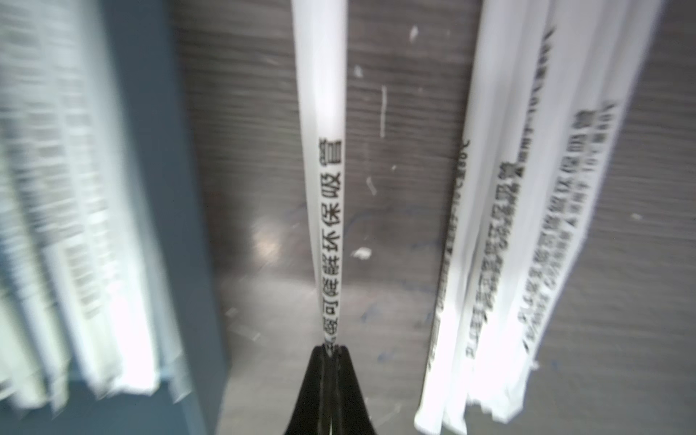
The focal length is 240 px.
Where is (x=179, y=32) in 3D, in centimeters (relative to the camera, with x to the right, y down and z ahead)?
(-5.1, -5.6, 7.9)

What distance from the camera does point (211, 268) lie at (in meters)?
0.11

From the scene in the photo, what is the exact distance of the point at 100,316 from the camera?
10.6cm

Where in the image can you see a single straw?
(323, 150)

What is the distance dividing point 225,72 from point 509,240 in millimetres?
127

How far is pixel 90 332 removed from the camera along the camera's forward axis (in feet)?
0.35

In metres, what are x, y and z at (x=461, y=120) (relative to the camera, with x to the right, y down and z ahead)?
(0.045, -0.033, 0.089)

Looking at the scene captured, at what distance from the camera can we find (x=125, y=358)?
0.11m

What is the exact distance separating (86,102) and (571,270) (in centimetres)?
19.6

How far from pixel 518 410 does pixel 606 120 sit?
0.15m

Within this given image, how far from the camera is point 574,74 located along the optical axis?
8.2cm

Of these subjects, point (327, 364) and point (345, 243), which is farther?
point (345, 243)

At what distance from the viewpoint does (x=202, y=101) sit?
8.6cm

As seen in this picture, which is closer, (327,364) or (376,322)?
(327,364)

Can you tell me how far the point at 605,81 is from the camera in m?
0.08

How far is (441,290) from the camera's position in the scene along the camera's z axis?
116 millimetres

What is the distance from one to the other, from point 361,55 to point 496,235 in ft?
0.28
